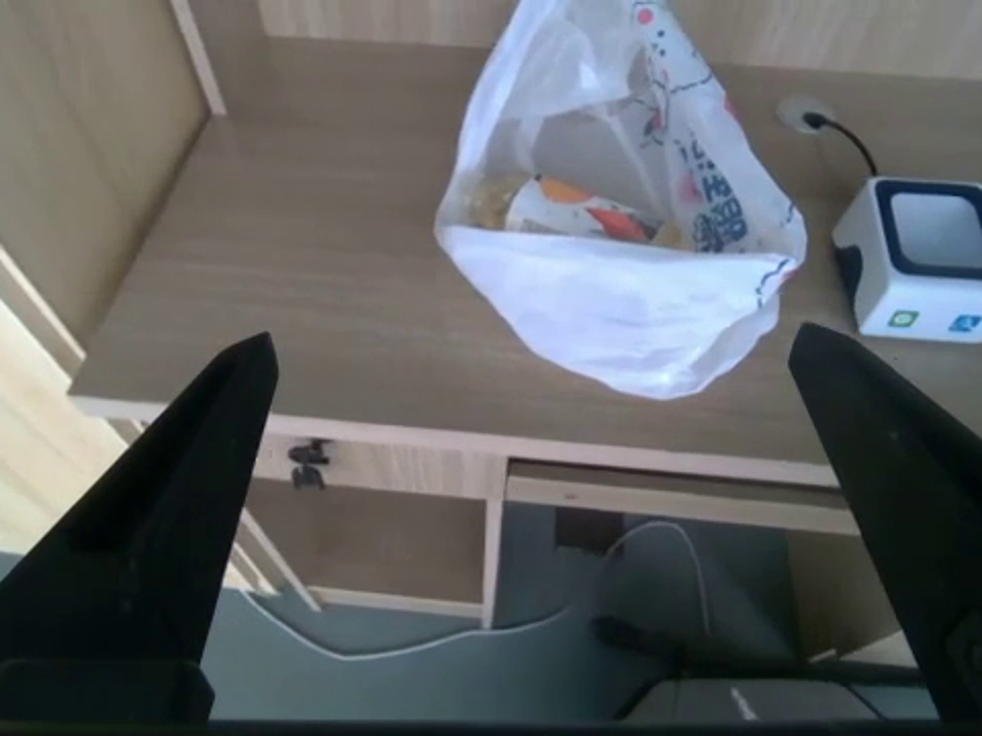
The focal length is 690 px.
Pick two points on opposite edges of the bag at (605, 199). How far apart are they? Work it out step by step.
Actual span ≈ 19.2 cm
Edge pixels: (477, 287), (731, 114)
Span in the image = √((731 - 477)² + (287 - 114)²) = 307 px
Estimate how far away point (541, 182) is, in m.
0.505
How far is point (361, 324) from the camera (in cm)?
50.8
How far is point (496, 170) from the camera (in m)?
0.556
